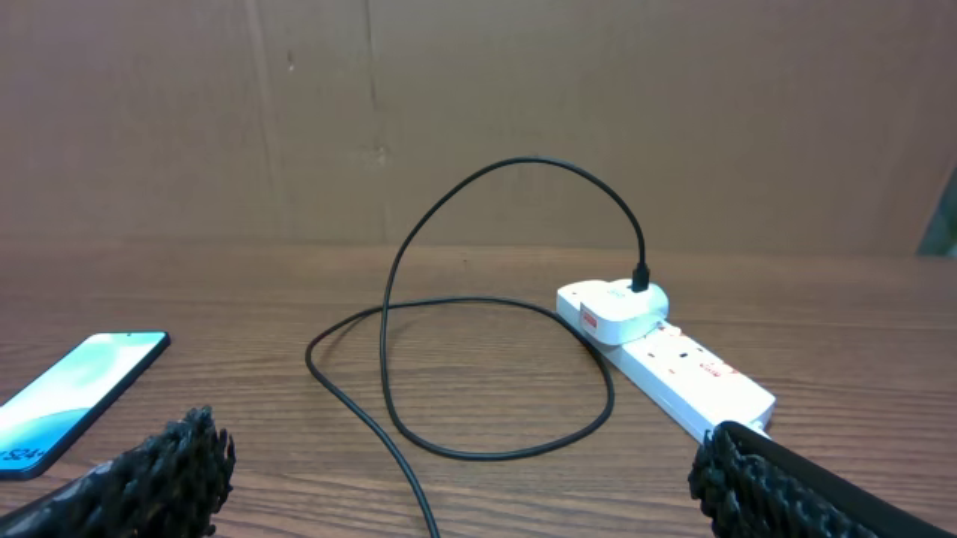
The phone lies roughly 41.5cm from the fingertips.
